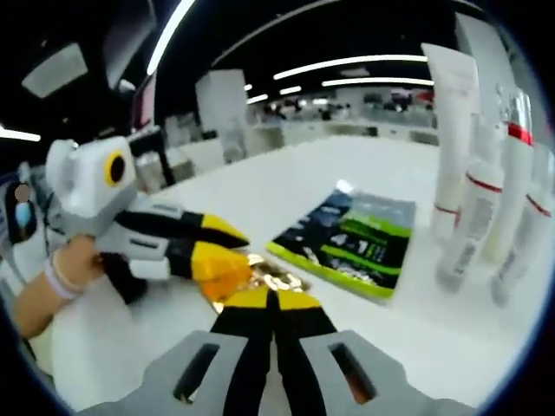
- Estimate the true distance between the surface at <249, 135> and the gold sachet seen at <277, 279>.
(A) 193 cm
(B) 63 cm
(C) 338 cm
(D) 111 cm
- (C) 338 cm
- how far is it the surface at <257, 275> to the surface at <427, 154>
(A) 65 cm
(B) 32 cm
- (A) 65 cm
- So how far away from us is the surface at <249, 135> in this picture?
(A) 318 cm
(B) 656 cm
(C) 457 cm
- (A) 318 cm
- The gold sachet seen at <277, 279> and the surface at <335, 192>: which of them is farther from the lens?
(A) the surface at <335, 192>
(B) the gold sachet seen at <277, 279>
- (A) the surface at <335, 192>
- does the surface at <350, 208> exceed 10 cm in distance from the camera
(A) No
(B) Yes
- (B) Yes
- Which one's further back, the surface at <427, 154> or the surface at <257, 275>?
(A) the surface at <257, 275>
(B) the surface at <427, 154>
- (B) the surface at <427, 154>
